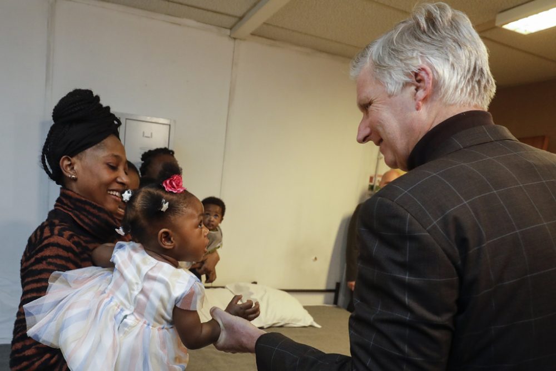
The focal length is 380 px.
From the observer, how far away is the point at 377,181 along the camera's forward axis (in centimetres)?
336

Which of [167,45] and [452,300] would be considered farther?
[167,45]

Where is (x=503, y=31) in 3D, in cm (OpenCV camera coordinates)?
(139, -95, 235)

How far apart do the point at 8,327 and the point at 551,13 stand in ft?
11.7

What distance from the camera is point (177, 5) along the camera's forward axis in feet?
7.82

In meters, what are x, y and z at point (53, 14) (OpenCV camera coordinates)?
(-1.35, -1.03, 2.29)

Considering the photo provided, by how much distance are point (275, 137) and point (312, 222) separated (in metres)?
0.78

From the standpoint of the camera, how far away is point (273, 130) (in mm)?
2943

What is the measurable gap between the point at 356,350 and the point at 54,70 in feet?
7.99

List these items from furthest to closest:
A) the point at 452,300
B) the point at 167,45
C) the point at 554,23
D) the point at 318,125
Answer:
the point at 318,125, the point at 167,45, the point at 554,23, the point at 452,300

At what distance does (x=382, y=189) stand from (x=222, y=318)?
0.71 metres

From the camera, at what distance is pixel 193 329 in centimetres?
113

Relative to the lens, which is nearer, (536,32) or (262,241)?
(536,32)

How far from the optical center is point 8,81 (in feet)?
7.39

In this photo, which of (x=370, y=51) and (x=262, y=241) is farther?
(x=262, y=241)

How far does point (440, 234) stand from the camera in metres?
0.65

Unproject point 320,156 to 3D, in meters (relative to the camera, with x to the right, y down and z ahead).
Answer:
(0.35, -0.24, 3.13)

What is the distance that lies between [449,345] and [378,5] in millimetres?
1977

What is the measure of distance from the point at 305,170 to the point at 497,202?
242cm

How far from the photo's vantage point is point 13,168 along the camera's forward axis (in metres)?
2.32

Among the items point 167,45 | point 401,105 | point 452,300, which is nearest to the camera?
point 452,300

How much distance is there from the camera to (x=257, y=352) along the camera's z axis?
0.92 meters

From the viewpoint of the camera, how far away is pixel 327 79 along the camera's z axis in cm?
308
